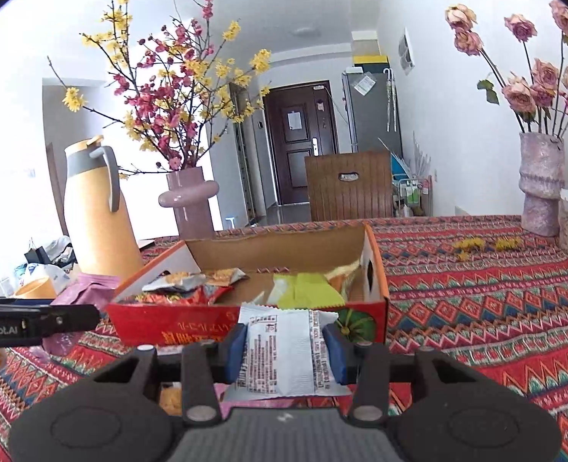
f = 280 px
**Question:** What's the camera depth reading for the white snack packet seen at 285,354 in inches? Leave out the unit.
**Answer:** 4.6

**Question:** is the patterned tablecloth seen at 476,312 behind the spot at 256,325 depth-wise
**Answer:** Yes

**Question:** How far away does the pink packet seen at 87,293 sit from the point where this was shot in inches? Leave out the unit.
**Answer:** 6.6

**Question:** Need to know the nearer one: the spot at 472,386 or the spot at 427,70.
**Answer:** spot at 472,386

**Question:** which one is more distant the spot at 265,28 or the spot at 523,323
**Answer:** spot at 265,28

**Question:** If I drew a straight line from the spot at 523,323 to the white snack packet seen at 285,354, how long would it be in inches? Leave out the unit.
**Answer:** 12.1

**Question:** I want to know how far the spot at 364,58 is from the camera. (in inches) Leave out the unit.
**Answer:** 110.3

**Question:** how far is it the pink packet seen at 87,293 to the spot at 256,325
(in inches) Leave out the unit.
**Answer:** 5.4

